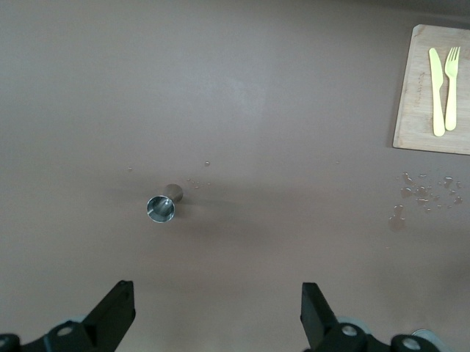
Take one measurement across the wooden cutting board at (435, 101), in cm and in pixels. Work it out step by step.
Physical size ≈ 23.6 cm
Endpoints: (431, 150), (443, 27)
Size in the image = sqrt((443 - 431)^2 + (150 - 27)^2) = 124 px
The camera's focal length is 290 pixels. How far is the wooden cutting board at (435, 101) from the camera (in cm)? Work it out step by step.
Depth = focal length * physical size / size in the image = 290 * 23.6 / 124 = 55.2 cm
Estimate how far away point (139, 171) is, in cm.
57.7
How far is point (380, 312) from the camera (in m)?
0.670
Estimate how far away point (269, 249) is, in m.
0.625
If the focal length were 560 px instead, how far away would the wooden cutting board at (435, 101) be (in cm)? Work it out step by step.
Depth = focal length * physical size / size in the image = 560 * 23.6 / 124 = 106.6 cm
